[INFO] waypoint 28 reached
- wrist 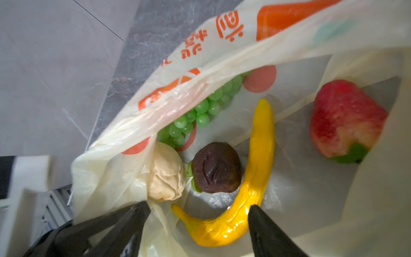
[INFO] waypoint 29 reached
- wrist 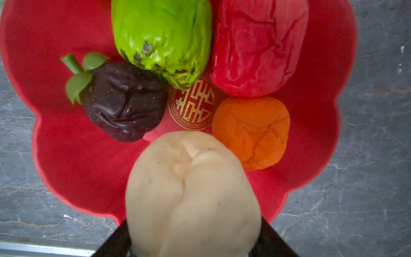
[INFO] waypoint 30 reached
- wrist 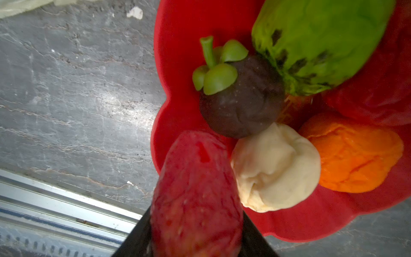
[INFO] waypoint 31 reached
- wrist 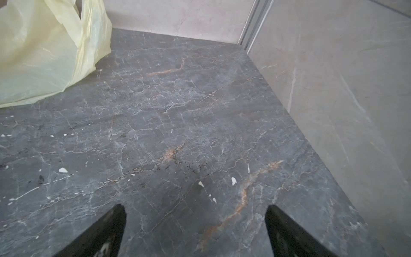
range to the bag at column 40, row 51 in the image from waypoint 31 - 0.218 m.
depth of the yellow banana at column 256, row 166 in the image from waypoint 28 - 0.160 m.
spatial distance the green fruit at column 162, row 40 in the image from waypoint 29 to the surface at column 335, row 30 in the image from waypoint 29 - 0.135 m.
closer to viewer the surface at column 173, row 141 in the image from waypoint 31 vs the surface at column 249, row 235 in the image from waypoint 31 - The surface at column 249, row 235 in the image from waypoint 31.
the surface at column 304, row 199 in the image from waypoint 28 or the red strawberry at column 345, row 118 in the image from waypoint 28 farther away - The surface at column 304, row 199 in the image from waypoint 28.
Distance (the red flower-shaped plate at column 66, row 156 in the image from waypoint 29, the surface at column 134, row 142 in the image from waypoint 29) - 0.056 m.
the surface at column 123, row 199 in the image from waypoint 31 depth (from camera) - 0.162 m.
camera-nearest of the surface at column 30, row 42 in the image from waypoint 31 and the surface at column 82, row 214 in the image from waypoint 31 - The surface at column 82, row 214 in the image from waypoint 31.
